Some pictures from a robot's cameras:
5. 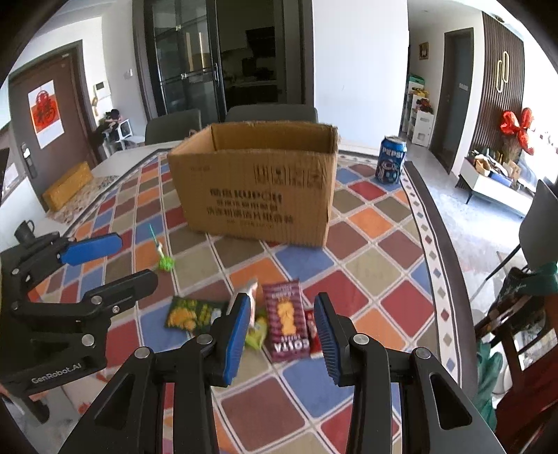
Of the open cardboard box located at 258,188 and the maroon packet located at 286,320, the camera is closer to the maroon packet.
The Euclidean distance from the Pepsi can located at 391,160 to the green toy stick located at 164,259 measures 47.9 centimetres.
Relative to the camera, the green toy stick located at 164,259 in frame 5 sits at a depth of 29.0 centimetres.
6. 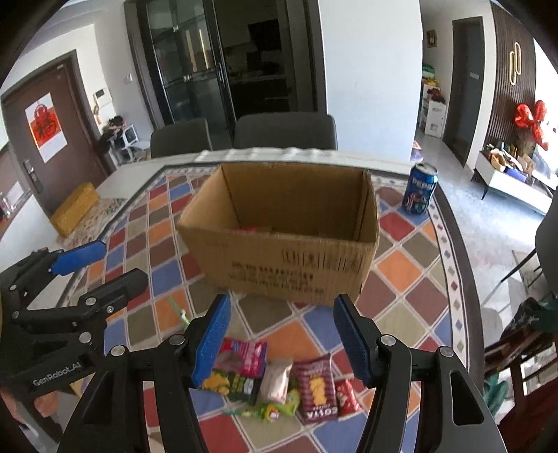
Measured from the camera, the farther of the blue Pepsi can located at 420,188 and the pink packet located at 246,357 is the blue Pepsi can.
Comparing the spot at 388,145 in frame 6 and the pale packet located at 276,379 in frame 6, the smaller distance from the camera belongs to the pale packet located at 276,379 in frame 6.
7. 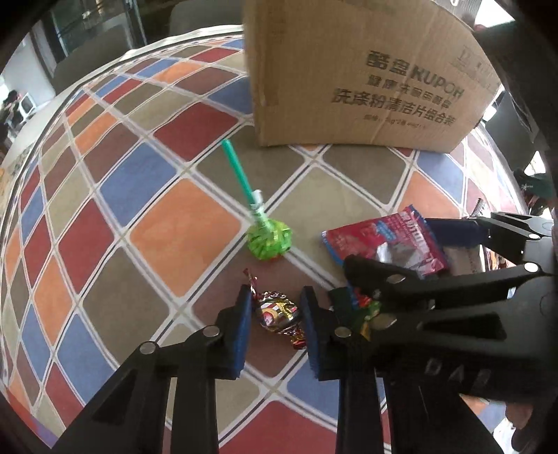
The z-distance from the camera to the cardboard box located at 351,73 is 9.8 centimetres.
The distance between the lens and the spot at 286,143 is 16.1 centimetres.
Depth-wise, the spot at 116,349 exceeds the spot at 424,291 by 4.0 centimetres.
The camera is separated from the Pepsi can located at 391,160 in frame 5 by 40.7 centimetres.
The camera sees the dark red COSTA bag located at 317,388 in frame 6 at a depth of 20.9 centimetres.
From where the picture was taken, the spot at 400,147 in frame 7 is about 17.5 centimetres away.
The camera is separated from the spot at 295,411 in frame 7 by 10.1 centimetres.
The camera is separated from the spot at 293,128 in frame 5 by 32.8 centimetres.
